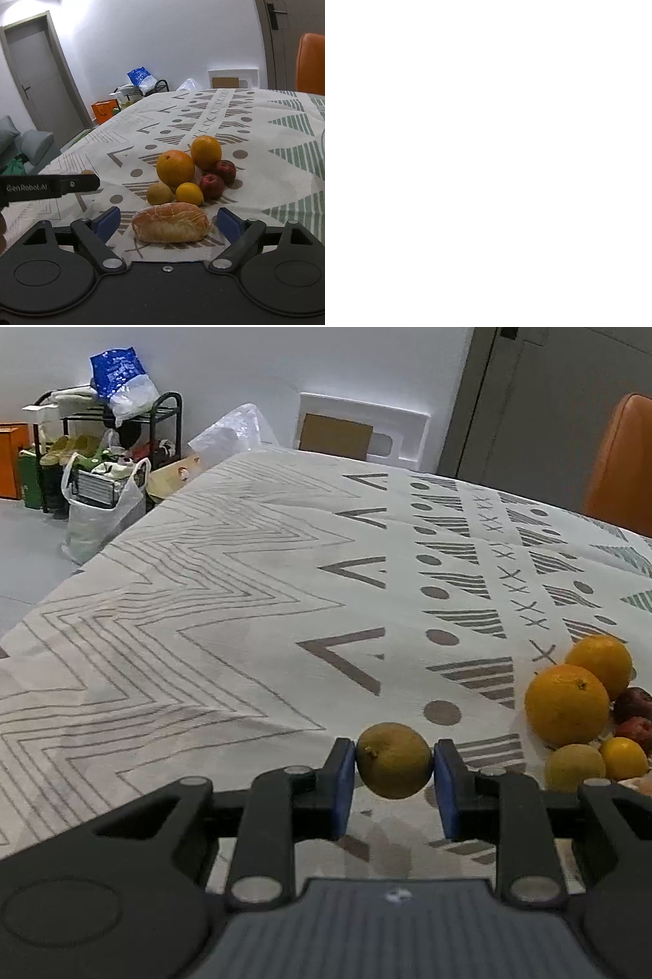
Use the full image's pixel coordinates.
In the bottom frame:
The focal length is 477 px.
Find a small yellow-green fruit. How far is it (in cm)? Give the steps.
Position in the image: (394, 760)
Edges: (394, 722), (394, 799)
Apparent size = 799 − 722 = 77 px
True size ≈ 2.4 cm
Distance = focal length × true size ÷ apparent size = 477 × 2.4 ÷ 77 = 14.9 cm
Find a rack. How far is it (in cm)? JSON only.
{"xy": [134, 416], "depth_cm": 138.4}
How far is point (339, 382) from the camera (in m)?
1.466
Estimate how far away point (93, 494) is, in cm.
130.4
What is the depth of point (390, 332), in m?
1.353
